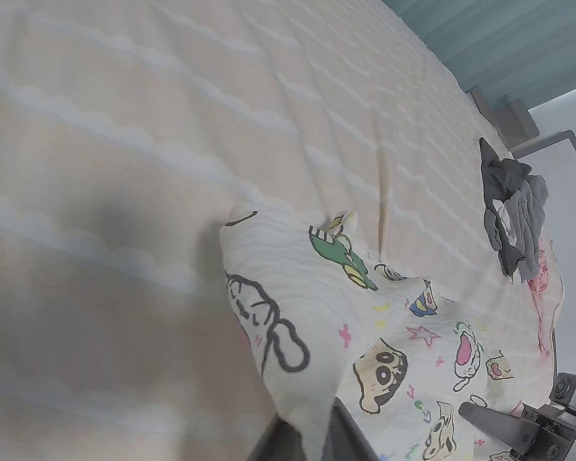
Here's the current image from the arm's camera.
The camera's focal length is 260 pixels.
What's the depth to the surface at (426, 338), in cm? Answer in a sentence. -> The distance between the lens and the surface at (426, 338) is 14.2 centimetres.
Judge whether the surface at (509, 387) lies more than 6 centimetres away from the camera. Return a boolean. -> true
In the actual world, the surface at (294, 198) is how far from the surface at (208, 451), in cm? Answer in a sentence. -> The vector from the surface at (294, 198) to the surface at (208, 451) has a length of 18.5 centimetres.
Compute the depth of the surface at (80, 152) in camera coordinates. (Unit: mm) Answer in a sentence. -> From the viewpoint of this photo, the surface at (80, 152) is 135 millimetres away.
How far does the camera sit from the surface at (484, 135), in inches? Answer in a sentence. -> Along the camera's viewing axis, the surface at (484, 135) is 34.4 inches out.
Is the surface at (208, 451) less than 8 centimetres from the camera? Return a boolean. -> false
